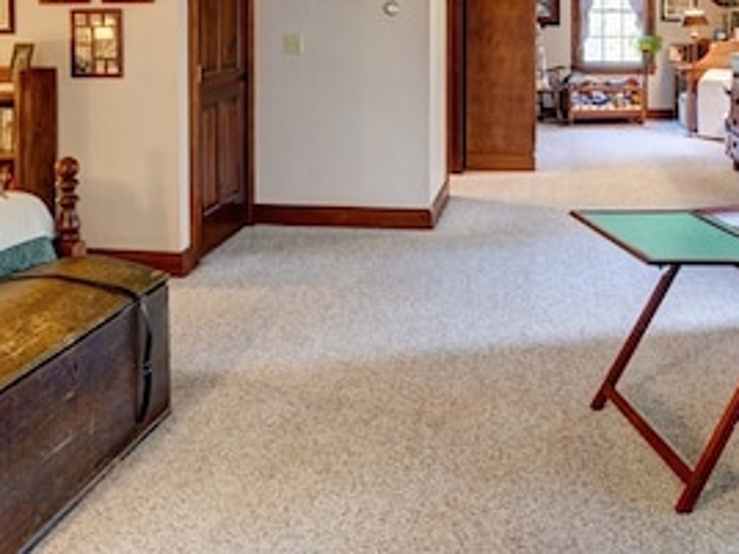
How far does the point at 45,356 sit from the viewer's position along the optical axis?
2.69m

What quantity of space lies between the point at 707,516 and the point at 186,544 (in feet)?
4.50

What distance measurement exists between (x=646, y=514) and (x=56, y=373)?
1610 millimetres

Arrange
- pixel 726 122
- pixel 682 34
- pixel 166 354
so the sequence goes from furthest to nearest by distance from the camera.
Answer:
pixel 682 34
pixel 726 122
pixel 166 354

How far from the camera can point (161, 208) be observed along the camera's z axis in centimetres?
535

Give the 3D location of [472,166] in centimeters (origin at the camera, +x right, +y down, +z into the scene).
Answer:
(87, -93, 851)

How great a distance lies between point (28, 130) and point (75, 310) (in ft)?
7.98

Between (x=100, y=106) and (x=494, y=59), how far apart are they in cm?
391

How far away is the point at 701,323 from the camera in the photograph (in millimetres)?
4402

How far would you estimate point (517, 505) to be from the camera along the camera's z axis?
289 centimetres

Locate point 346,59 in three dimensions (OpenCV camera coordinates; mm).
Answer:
(-141, -1331, 6172)

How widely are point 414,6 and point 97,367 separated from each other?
12.1 feet

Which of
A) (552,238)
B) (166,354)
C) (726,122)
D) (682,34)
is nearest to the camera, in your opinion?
(166,354)

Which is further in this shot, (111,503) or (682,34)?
(682,34)

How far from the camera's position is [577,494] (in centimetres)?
294

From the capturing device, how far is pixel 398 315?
4.61m

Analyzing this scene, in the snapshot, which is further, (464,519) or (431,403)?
(431,403)

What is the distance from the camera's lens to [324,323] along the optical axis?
4509 millimetres

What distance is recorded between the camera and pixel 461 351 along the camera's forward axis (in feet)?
13.6

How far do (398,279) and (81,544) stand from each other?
2.71 metres

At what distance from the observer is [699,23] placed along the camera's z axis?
11363 millimetres

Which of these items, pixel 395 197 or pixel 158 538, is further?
pixel 395 197

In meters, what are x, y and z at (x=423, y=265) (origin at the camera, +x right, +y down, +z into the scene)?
(0.29, -0.07, 5.45)
